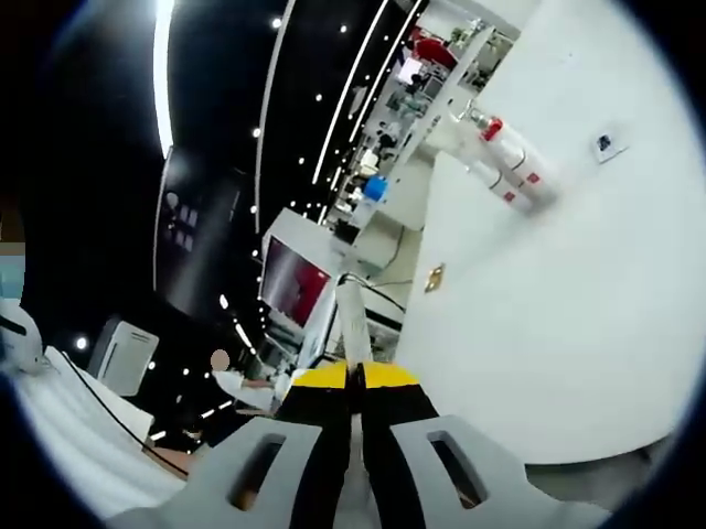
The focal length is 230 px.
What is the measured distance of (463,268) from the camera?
1.322ft

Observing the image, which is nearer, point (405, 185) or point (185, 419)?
point (405, 185)

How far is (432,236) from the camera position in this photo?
0.642 meters

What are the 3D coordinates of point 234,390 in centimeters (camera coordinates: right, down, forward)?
(-111.1, 120.7, 169.2)

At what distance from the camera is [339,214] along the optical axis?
5.484 metres

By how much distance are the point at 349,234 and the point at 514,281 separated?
3733 millimetres

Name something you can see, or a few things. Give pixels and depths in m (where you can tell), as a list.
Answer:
- white table (552, 330)
- red-lit screen (296, 281): 0.717 m

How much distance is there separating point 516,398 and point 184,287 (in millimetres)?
956

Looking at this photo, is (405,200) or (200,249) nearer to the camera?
(200,249)

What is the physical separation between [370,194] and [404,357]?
9.821ft

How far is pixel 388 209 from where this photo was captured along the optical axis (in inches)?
121.25

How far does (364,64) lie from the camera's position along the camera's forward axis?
4.035 metres

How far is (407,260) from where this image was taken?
3269 millimetres

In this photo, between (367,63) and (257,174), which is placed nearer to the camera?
(257,174)

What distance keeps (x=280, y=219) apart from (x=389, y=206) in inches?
113.11

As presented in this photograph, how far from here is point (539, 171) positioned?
8.14 inches

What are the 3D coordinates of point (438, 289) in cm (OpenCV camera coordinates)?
(17.4, 6.1, 46.3)

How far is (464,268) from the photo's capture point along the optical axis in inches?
15.75
